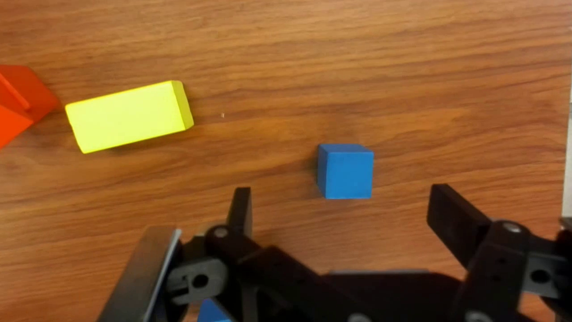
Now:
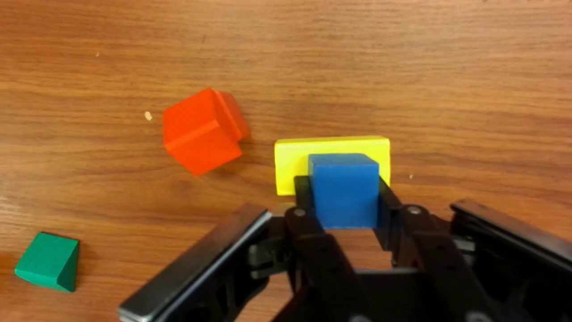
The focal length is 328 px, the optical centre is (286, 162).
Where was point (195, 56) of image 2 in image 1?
out of view
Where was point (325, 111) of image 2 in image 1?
[127, 67]
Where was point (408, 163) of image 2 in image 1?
[217, 103]
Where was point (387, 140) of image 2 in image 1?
[172, 83]
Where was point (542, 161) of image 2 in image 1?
[330, 79]
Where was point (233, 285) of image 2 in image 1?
on the gripper
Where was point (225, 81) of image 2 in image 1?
[18, 54]
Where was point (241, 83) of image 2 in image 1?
[35, 54]
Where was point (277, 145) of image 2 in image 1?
[68, 105]
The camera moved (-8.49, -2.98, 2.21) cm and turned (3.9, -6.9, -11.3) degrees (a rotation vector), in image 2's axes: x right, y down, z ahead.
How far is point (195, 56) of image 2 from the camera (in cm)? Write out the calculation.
Same point in image 1: out of view, so can't triangulate
Depth by eye ≈ 19.7 cm
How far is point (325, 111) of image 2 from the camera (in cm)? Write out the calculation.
Same point in image 1: (127, 67)
Lens distortion: small
Without the rotation = (127, 67) rotated by (-3.9, 6.9, 11.3) degrees = (193, 71)
Parallax in x = 193 - 325 = -132 px
Pixels from centre = 193 - 286 = -93 px
Depth = (focal length * move right - pixels from centre * move ahead) / parallax = (328 * (-8.49) - (-93) * 2.21) / (-132) = (-2784.72 - (-205.53)) / (-132) = -2579.19 / (-132) = 19.5 cm
